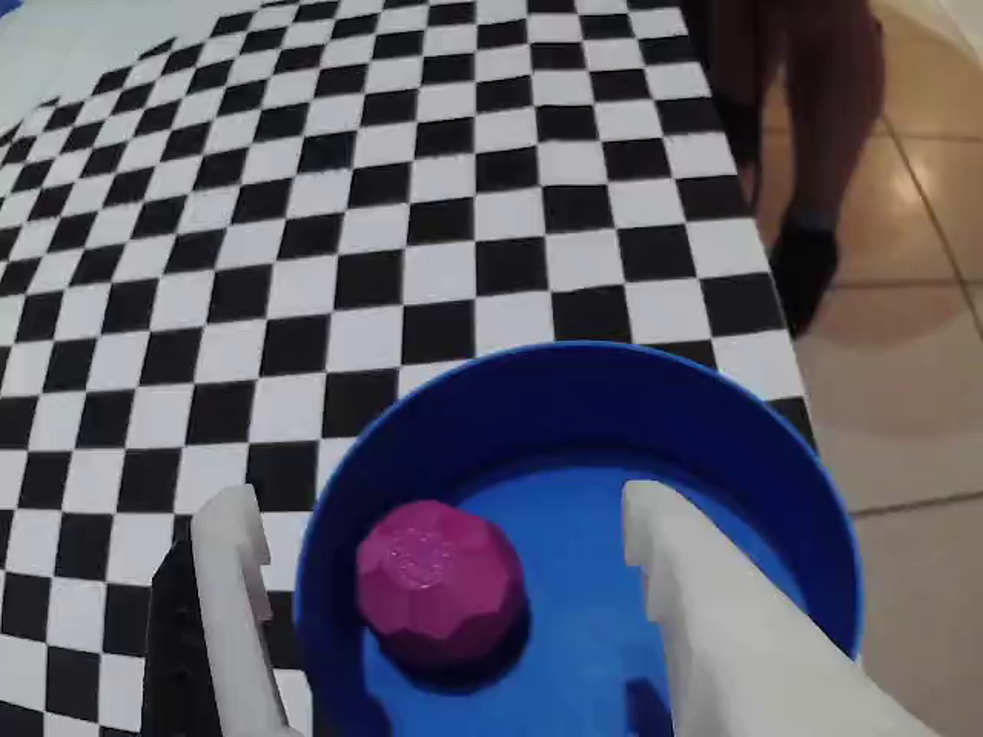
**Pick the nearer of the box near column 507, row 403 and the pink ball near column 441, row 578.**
The pink ball.

